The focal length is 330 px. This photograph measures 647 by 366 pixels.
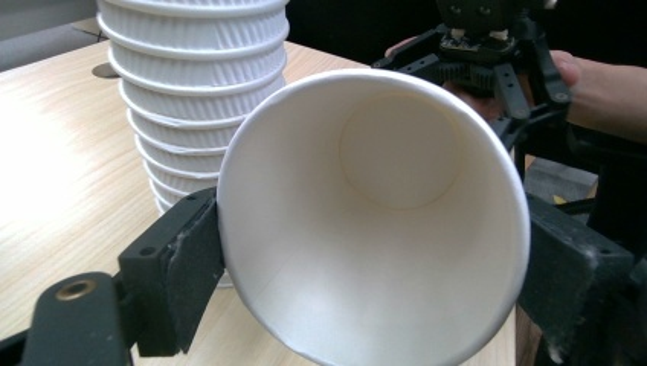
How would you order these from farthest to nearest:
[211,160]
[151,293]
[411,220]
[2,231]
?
[2,231]
[211,160]
[411,220]
[151,293]

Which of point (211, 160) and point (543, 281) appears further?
point (211, 160)

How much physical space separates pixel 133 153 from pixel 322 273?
295 millimetres

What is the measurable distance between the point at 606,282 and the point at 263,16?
0.134 metres

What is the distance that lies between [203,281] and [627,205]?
51.2 cm

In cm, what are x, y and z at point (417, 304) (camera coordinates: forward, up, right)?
(9.2, -3.4, 2.6)

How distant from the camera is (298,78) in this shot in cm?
48.8

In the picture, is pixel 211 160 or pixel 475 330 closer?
pixel 475 330

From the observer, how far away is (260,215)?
9.5 centimetres

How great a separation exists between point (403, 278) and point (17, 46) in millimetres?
1722

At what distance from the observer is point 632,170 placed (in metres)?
0.376

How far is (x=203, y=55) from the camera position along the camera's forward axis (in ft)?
0.408

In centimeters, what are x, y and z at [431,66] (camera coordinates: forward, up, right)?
(23.5, 8.3, 7.6)

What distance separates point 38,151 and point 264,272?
1.088 ft

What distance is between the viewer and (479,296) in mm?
79

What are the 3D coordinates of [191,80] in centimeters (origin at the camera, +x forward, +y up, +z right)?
(13.1, 4.1, -5.2)

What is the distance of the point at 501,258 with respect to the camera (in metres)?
0.075

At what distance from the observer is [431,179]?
0.411 feet

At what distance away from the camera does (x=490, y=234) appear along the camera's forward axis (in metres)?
0.082

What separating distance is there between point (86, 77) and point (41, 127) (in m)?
0.113

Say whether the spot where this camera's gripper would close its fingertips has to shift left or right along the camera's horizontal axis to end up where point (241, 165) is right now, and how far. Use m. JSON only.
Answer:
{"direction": "left", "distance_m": 0.031}

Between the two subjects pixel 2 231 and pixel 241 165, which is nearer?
pixel 241 165

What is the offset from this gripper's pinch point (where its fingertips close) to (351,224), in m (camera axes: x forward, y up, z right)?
(0.009, -0.008, 0.001)

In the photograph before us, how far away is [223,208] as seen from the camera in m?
0.086

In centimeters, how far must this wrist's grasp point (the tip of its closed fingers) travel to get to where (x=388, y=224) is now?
2.2

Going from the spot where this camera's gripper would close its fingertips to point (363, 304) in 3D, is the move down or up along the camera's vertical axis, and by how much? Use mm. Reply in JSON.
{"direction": "down", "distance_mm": 28}

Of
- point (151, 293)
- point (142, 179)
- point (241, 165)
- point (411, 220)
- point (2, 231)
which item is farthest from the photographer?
point (142, 179)
